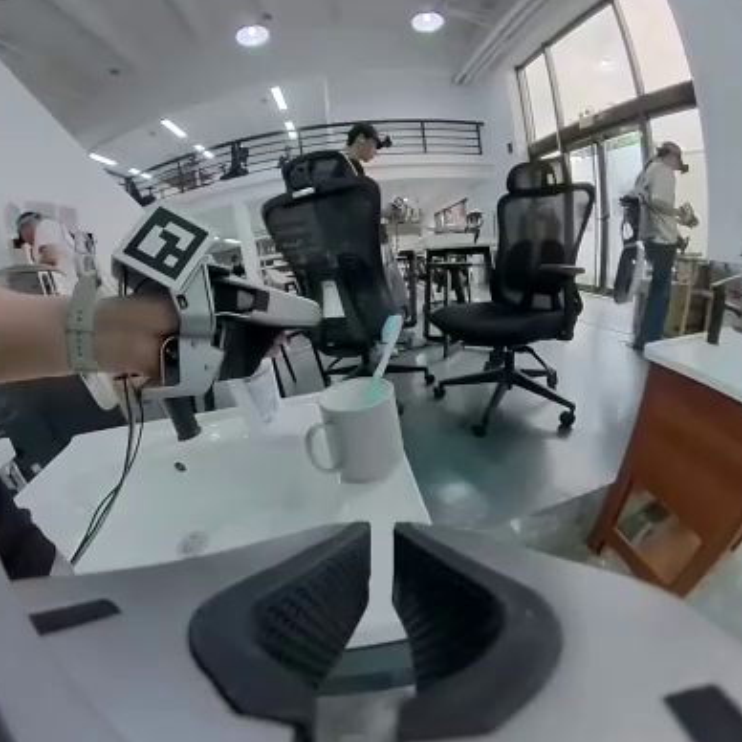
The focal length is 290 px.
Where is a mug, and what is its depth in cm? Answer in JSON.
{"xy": [362, 431], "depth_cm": 28.1}
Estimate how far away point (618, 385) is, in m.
1.347
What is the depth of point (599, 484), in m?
0.801
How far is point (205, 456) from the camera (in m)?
0.412
